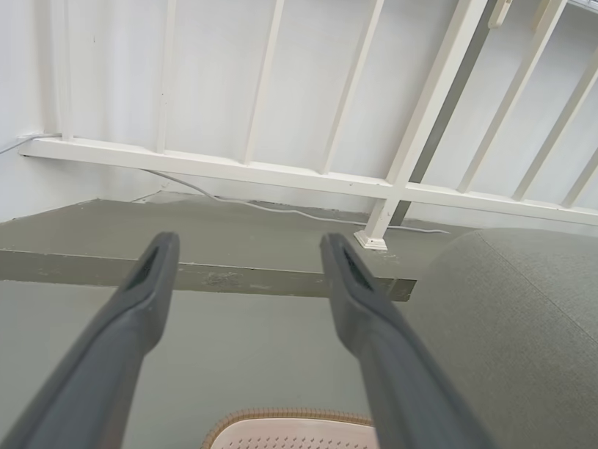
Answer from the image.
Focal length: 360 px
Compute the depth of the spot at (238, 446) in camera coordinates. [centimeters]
approximately 44.7 cm
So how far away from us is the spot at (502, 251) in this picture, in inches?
approximately 24.1 in
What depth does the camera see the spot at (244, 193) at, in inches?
approximately 42.4 in
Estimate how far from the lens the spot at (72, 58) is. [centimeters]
approximately 65.0 cm
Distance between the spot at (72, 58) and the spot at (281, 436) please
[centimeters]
approximately 77.3 cm
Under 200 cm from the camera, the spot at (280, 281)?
yep
